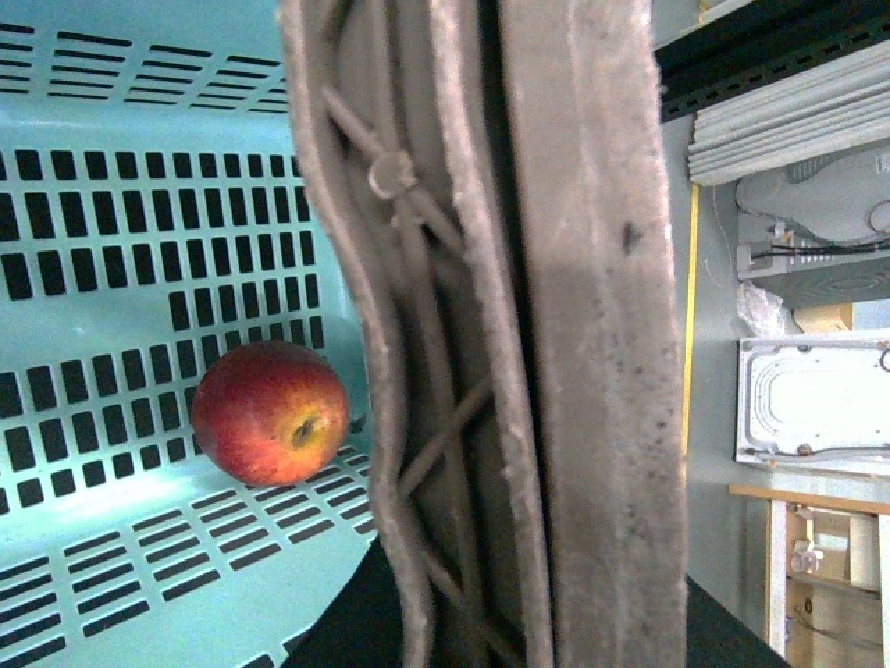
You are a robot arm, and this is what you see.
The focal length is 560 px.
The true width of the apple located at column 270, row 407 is 0.069 metres.
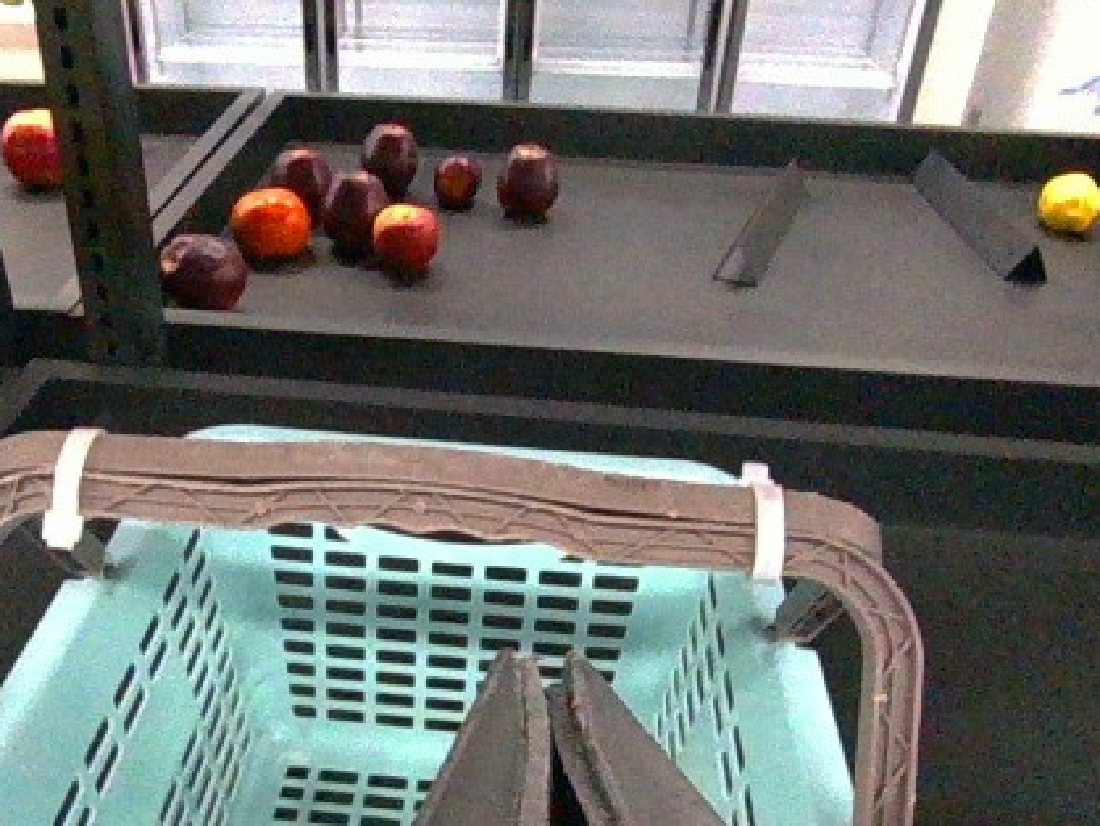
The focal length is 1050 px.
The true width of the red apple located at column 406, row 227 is 0.069 metres.
